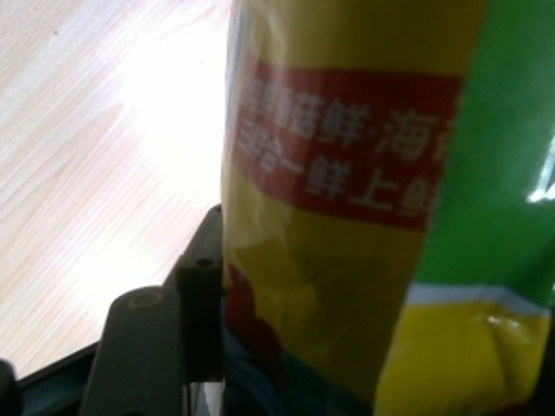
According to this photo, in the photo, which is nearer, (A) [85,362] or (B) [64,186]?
(A) [85,362]

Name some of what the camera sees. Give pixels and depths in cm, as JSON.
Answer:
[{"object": "packet", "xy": [370, 192], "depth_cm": 4.9}]

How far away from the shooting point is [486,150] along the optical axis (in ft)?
0.151

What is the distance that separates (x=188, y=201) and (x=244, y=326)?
0.333m

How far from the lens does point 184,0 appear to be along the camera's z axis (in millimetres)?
253

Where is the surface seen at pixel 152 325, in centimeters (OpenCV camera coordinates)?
(-2.0, 1.9, 6.8)

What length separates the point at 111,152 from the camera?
302mm

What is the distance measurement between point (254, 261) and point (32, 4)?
0.195 metres

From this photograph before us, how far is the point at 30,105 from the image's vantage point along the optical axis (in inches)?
8.84

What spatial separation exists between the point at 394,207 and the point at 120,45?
0.783 ft

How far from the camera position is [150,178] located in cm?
35.0

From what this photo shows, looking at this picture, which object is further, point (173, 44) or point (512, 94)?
point (173, 44)

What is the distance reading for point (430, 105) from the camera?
1.74 inches

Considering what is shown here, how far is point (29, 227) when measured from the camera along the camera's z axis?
0.293 m

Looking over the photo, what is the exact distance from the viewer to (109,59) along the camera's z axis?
0.242 meters

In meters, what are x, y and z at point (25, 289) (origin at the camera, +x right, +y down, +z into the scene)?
(-0.200, 0.065, 0.333)

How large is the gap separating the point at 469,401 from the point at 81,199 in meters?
0.312

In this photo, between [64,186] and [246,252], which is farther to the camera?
[64,186]
